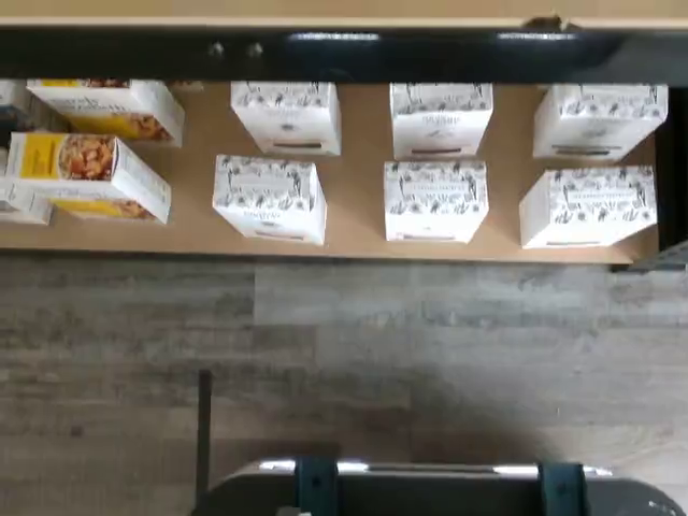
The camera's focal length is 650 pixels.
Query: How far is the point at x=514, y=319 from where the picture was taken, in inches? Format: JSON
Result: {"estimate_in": 39.5}
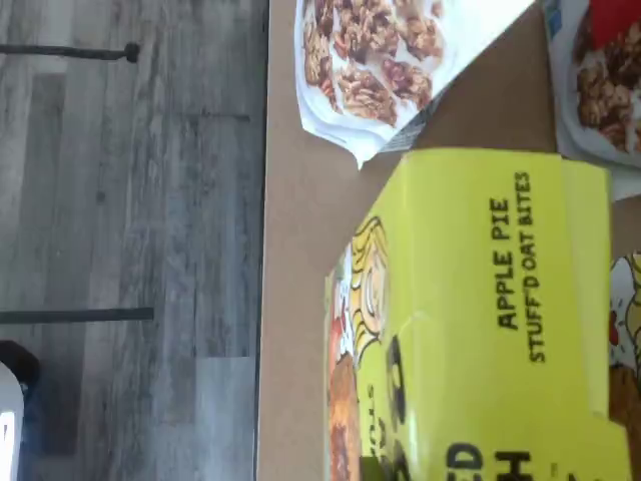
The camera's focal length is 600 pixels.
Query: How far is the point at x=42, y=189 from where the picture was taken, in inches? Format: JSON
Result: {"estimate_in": 40.0}
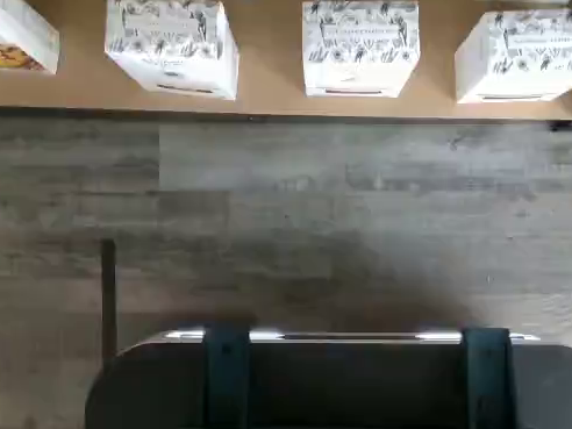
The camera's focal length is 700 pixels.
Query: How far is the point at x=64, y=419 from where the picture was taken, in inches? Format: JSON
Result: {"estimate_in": 39.6}
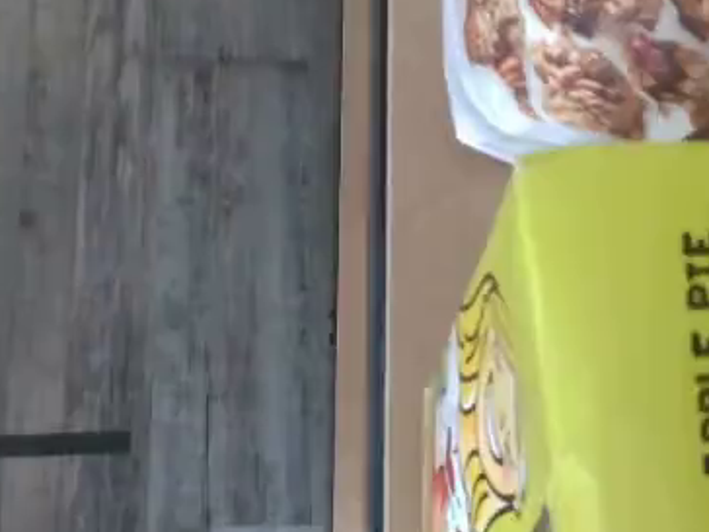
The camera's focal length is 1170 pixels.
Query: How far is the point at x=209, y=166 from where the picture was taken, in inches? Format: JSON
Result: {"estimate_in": 42.7}
